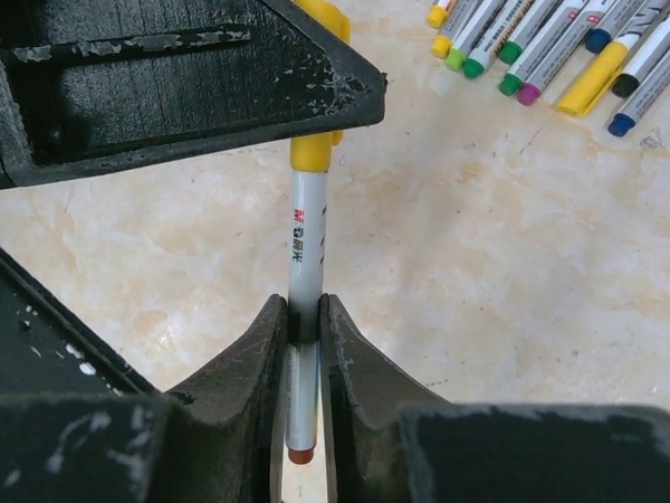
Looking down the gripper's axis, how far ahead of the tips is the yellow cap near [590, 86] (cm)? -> 13.3 centimetres
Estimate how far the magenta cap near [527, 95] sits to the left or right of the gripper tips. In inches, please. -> 4.5 inches right
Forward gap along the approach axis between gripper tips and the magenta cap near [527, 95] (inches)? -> 5.4 inches
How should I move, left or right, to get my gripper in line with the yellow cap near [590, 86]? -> right
